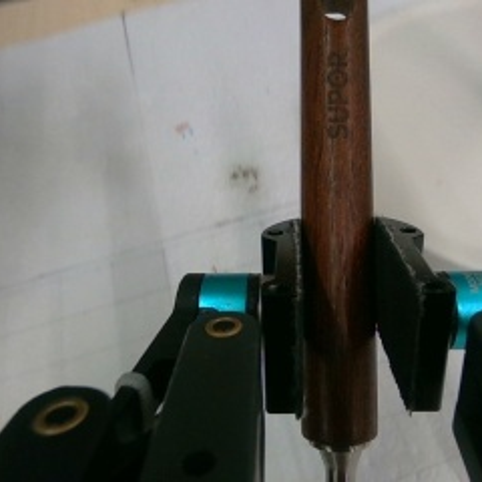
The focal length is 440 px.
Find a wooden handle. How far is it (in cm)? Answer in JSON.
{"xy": [338, 414], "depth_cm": 9.7}
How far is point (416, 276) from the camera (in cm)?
8.0
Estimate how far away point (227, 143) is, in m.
0.234
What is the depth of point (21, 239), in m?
0.209
